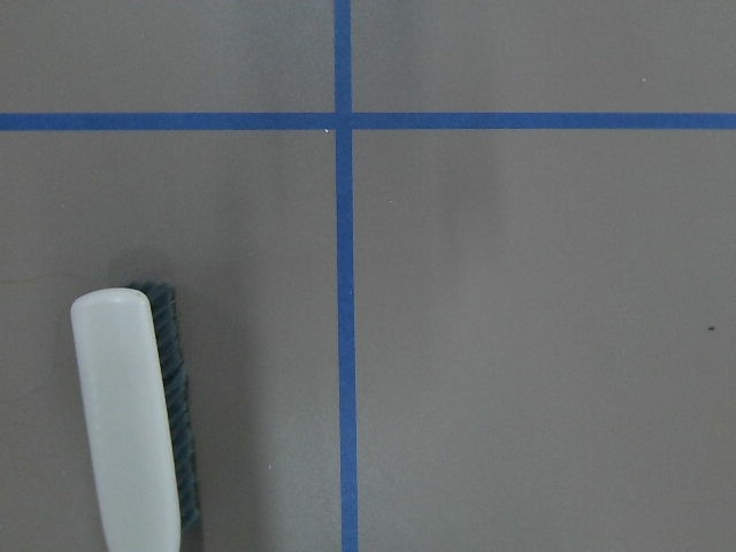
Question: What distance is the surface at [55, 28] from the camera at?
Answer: 30.2 cm

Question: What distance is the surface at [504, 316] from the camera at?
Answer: 32.4 cm

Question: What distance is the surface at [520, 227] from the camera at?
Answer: 32.4 cm

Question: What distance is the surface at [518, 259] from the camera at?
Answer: 32.4 cm

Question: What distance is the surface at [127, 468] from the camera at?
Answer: 26.0 cm

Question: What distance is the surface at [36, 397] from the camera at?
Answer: 30.8 cm

